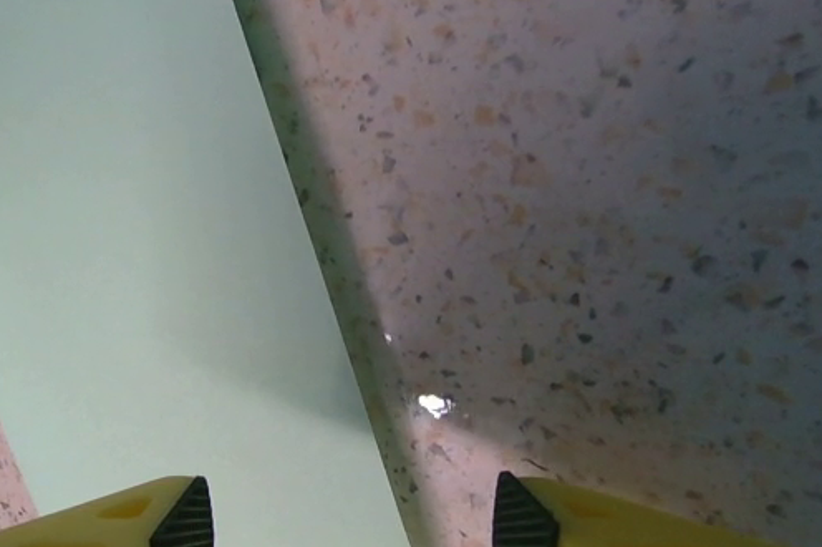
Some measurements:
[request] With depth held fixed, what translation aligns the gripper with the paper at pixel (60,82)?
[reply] Left: 6 centimetres; up: 5 centimetres.
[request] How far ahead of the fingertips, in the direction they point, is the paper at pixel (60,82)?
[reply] 7 centimetres.
